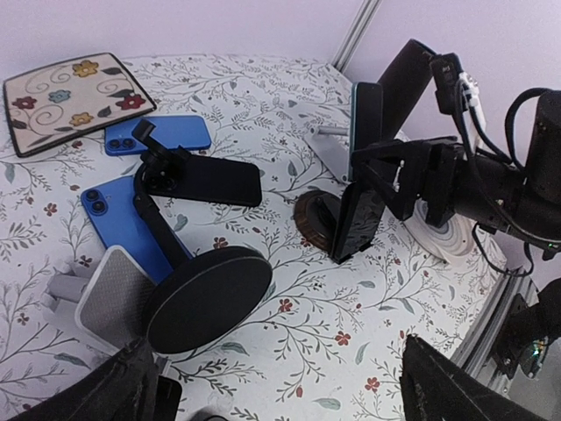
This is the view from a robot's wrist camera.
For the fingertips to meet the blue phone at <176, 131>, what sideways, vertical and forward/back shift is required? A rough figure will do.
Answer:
6in left, 1in up and 13in forward, relative to the hand.
